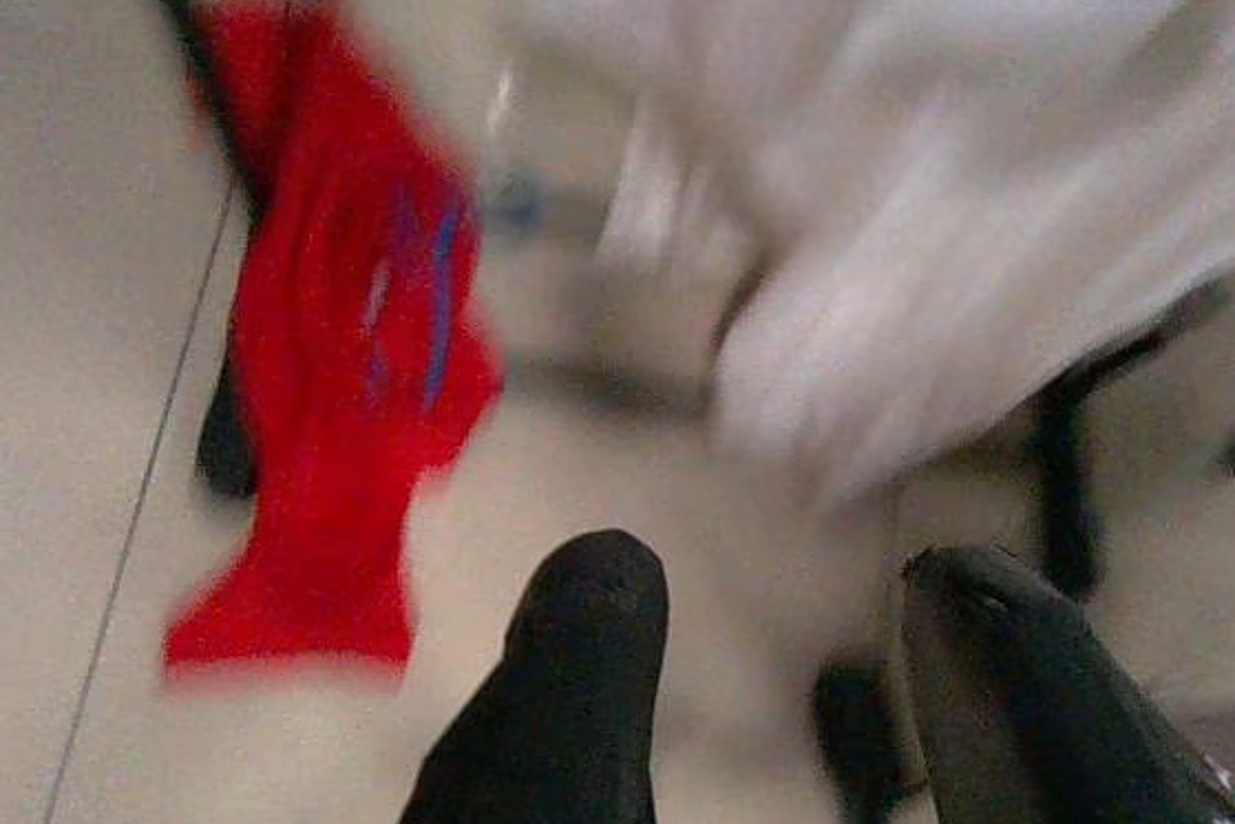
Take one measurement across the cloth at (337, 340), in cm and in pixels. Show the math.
Actual size ≈ 16.9 cm
Opposite edges: (231, 334), (487, 350)
Size in the image = √((487 - 231)² + (350 - 334)²) = 256 px
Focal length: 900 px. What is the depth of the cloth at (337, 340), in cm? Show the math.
Distance = focal length · actual size / size in the image = 900 · 16.9 / 256 = 59.4 cm
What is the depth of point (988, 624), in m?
0.079
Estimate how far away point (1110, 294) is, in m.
0.461
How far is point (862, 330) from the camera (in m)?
0.569
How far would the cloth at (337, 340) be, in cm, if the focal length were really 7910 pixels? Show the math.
Distance = focal length · actual size / size in the image = 7910 · 16.9 / 256 = 522.2 cm
